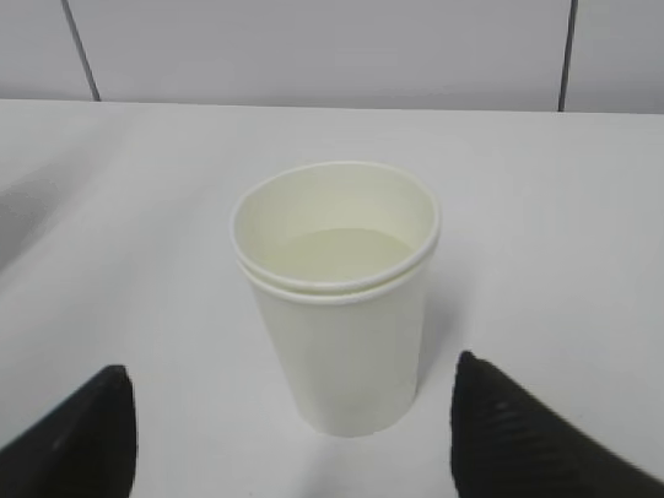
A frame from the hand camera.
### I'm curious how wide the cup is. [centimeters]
6.1

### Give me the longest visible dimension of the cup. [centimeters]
10.6

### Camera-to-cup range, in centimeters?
25.5

